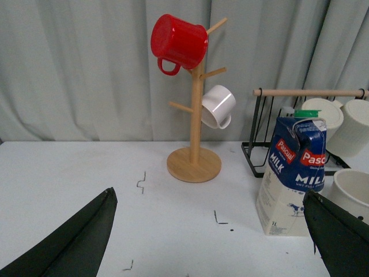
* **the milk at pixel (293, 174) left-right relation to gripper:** Right
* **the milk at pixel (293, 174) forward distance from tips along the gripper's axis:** 16 cm
